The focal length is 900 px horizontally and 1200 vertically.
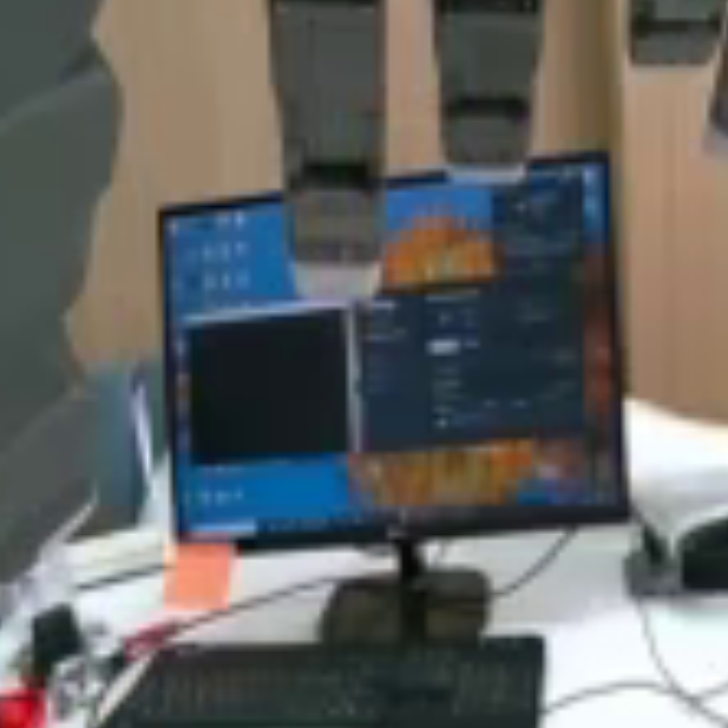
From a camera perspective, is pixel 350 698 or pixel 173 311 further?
pixel 173 311

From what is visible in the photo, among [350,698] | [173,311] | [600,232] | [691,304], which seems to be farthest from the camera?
[691,304]

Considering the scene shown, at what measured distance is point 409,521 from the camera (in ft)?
3.371

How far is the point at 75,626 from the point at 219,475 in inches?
8.32

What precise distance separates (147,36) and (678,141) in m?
1.531

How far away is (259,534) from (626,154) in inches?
68.27

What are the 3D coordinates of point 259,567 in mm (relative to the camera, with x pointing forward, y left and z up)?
(1257, 144, -213)

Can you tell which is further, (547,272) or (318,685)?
(547,272)

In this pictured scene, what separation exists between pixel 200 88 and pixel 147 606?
170.2 cm

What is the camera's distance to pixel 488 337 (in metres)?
1.016

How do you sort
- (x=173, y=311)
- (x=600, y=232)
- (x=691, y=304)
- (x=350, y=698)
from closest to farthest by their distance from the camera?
(x=350, y=698)
(x=600, y=232)
(x=173, y=311)
(x=691, y=304)

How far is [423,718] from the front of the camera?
82.3 centimetres

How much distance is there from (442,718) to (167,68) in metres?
2.152

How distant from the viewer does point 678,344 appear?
2.494 meters

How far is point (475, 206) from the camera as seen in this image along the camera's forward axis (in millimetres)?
1023

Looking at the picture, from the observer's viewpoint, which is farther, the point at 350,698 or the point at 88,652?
the point at 88,652

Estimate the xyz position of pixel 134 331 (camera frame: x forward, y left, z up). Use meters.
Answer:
(2.725, 0.674, 0.071)

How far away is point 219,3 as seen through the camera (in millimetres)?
2644

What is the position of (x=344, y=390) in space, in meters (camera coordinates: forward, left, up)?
(1.047, 0.021, -0.023)

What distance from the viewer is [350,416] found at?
104.4 centimetres

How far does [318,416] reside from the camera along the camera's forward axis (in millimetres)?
1052

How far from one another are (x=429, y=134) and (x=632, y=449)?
5.597 feet

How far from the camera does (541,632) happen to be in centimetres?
97.5
